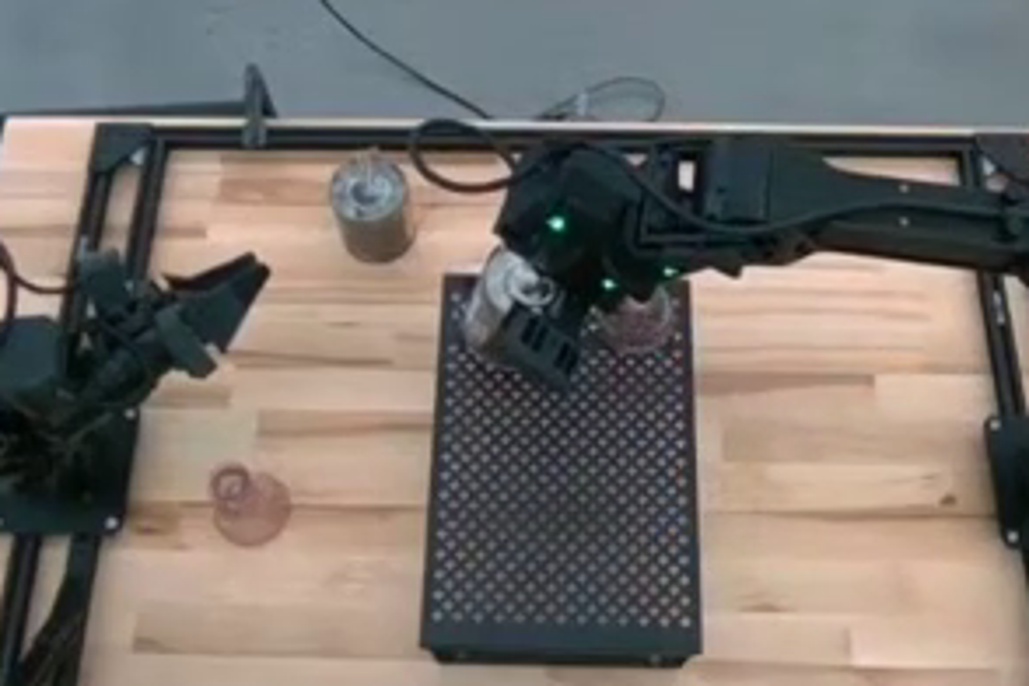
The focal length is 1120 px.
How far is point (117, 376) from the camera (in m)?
0.868
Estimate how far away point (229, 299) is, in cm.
88.1
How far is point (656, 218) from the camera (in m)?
0.669
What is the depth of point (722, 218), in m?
0.646
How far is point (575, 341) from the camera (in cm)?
77.9
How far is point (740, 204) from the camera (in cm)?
64.4
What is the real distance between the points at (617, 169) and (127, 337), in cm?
43.4
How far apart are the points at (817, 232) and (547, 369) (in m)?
0.212
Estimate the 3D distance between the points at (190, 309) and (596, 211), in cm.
35.1
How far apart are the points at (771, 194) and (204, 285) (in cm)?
51.5
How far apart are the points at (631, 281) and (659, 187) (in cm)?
8.8
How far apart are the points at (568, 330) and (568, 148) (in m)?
0.155
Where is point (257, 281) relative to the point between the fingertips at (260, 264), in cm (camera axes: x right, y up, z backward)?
0.6, -1.5, 3.4
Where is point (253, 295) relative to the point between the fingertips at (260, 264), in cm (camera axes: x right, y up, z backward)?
0.3, -2.6, 3.6
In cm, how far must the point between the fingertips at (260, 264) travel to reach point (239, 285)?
4.7
